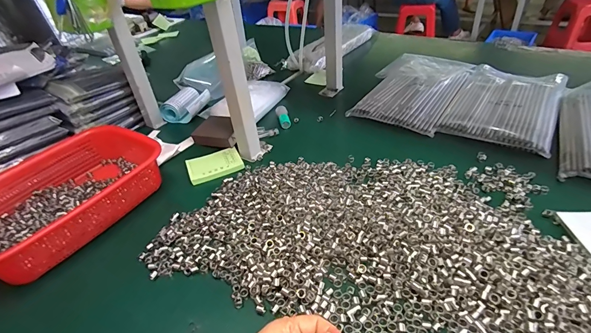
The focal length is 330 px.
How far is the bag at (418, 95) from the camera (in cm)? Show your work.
Edges: (345, 116), (475, 65)
Actual span ~ 31.8 cm
Apparent span = sqrt((475 - 345)**2 + (116 - 65)**2) = 140 px
Depth = focal length * actual span / apparent span = 330 * 31.8 / 140 = 75.0 cm
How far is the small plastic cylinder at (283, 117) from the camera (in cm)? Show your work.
Edges: (279, 105), (287, 129)
Actual span ~ 5.3 cm
Apparent span = sqrt((287 - 279)**2 + (129 - 105)**2) = 25 px
Depth = focal length * actual span / apparent span = 330 * 5.3 / 25 = 70.0 cm
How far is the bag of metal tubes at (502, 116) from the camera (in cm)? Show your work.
Edges: (438, 121), (551, 148)
Actual span ~ 23.4 cm
Apparent span = sqrt((551 - 438)**2 + (148 - 121)**2) = 116 px
Depth = focal length * actual span / apparent span = 330 * 23.4 / 116 = 66.6 cm
